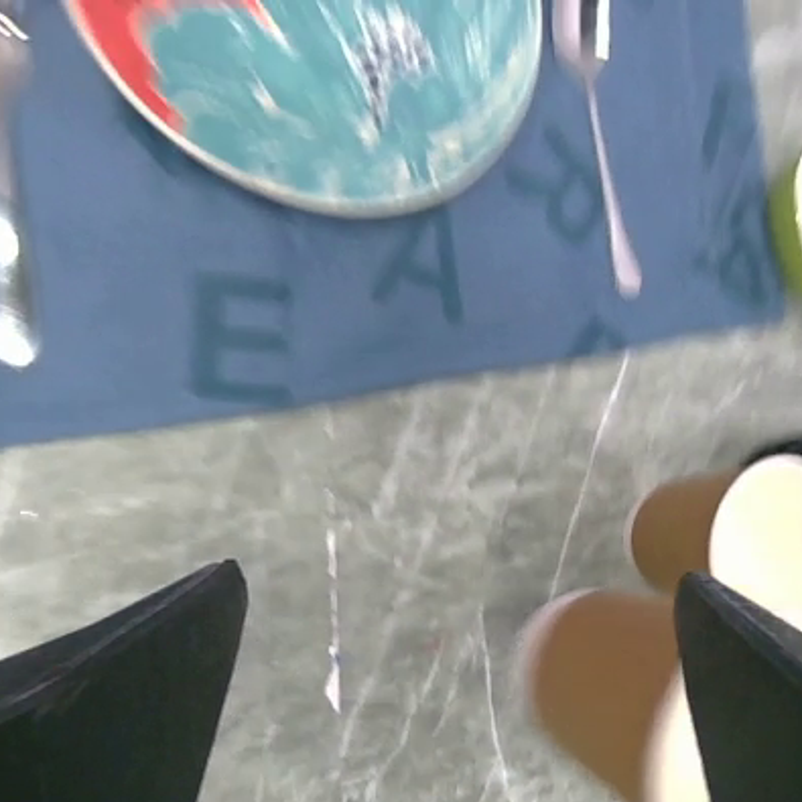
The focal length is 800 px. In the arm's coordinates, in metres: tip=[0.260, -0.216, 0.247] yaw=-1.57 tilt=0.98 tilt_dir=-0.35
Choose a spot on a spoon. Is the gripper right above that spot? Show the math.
Spoon: at (593, 59)
Going straight down, the gripper lands at: (236, 536)
Offset right in the picture ≈ 0.176 m
Offset up in the picture ≈ 0.255 m
Picture right, in the arm's axes = (cos(yaw), sin(yaw)) = (cos(-1.57), sin(-1.57)) = (0.001, -1.000)
Picture up, in the arm's axes = (-sin(yaw), cos(yaw)) = (1.000, 0.001)
Move = offset right * picture right + offset up * picture up = 0.176 * (0.001, -1.000) + 0.255 * (1.000, 0.001) = (0.255, -0.176) m
Target = tip + move = (0.260, -0.216) + (0.255, -0.176) = (0.515, -0.392) m
Distance to move = sqrt(0.255^2 + (-0.176)^2) = 0.310 m
Lined up (within 0.02 m)? 0.310 >= 0.02, so no
